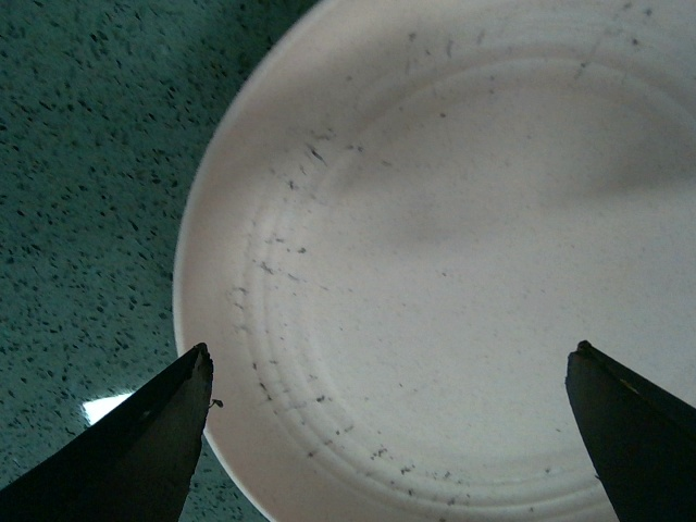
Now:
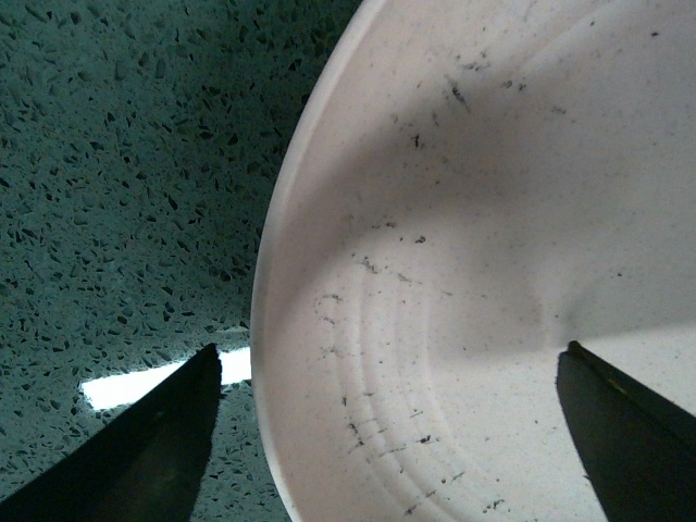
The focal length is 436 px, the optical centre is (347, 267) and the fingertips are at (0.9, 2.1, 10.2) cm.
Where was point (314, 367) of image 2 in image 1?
[228, 338]
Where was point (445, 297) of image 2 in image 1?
[323, 291]
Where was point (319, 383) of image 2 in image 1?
[233, 351]
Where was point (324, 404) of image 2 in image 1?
[238, 366]
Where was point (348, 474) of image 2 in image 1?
[259, 421]
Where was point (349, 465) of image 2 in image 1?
[260, 414]
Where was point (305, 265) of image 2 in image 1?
[216, 266]
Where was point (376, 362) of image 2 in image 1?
[278, 338]
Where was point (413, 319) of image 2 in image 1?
[303, 307]
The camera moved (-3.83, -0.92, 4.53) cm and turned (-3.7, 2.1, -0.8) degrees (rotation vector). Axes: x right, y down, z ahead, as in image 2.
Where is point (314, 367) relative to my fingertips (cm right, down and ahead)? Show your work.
In image 1: (228, 338)
Lens distortion: small
With the camera's turn undone = (228, 338) rotated by (3.7, -2.1, 0.8) degrees = (211, 308)
Shift in x = 211 - 314 = -103 px
Pixels from centre = 211 - 347 = -136 px
Depth = (focal length * move right - pixels from centre * move ahead) / shift = (436 * (-3.83) - (-136) * 4.53) / (-103) = (-1669.88 - (-616.08)) / (-103) = -1053.8 / (-103) = 10.2 cm
Right of the camera = (x - centre x) * depth / focal length = (314 - 347) * 10.2 / 436 = -0.8 cm
Down from the camera = (y - centre y) * depth / focal length = (367 - 267) * 10.2 / 436 = 2.3 cm
Offset = (right, down, depth) - fingertips = (-0.8, 2.3, 10.2) - (0.9, 2.1, 10.2) = (-1.7, 0.2, 0.0) cm
Between the fingers? yes
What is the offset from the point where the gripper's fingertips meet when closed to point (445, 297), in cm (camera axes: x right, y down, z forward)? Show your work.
In image 1: (323, 291)
Lens distortion: small
With the camera's turn undone = (323, 291) rotated by (3.7, -2.1, 0.8) degrees = (307, 262)
Shift in x = 307 - 445 = -138 px
Pixels from centre = 307 - 347 = -40 px
Depth = (focal length * move right - pixels from centre * move ahead) / shift = (436 * (-3.83) - (-40) * 4.53) / (-138) = (-1669.88 - (-181.2)) / (-138) = -1488.68 / (-138) = 10.8 cm
Right of the camera = (x - centre x) * depth / focal length = (445 - 347) * 10.8 / 436 = 2.4 cm
Down from the camera = (y - centre y) * depth / focal length = (297 - 267) * 10.8 / 436 = 0.7 cm
Offset = (right, down, depth) - fingertips = (2.4, 0.7, 10.8) - (0.9, 2.1, 10.2) = (1.5, -1.4, 0.6) cm
Between the fingers? maybe
